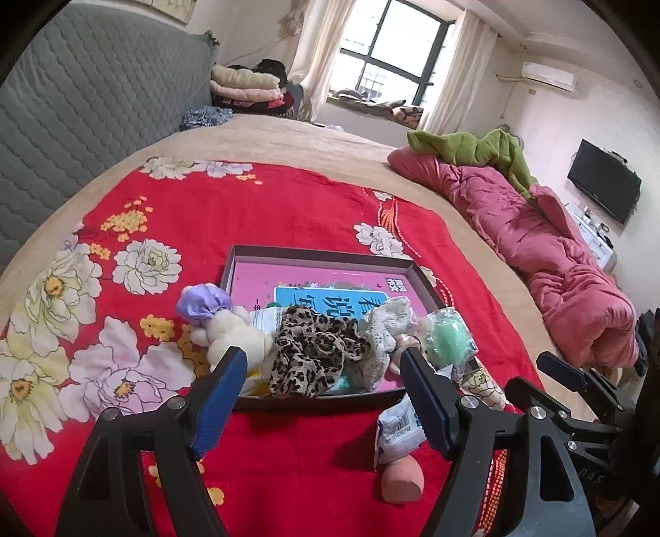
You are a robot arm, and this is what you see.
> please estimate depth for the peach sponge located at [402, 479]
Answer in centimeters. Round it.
16 cm.
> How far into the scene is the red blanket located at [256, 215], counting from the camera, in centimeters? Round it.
44 cm.
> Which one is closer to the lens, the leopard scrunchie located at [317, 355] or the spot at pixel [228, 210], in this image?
The leopard scrunchie located at [317, 355].
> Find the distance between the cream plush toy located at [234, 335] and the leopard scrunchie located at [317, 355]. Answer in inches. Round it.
3 in.
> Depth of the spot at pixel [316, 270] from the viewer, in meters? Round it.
0.39 m.
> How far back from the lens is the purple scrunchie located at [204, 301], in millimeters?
210 mm.
